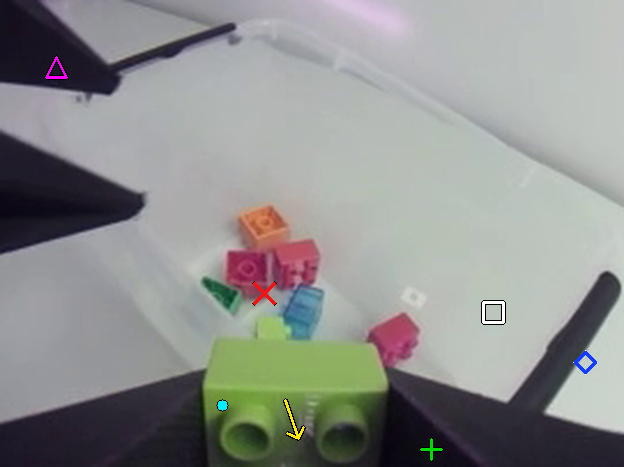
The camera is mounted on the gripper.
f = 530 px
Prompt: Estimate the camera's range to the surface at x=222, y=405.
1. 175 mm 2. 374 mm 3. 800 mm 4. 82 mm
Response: 4

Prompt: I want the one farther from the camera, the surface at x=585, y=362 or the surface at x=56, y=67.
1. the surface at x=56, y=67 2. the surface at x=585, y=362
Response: 2

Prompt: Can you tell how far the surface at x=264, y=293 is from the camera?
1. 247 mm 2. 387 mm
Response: 2

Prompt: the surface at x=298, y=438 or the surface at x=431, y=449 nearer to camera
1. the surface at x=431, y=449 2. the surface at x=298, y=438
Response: 1

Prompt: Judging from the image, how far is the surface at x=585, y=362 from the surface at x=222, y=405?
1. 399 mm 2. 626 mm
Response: 1

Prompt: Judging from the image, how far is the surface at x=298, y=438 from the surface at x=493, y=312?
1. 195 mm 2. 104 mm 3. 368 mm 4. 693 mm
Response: 3

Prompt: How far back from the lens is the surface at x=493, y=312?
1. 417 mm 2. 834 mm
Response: 1

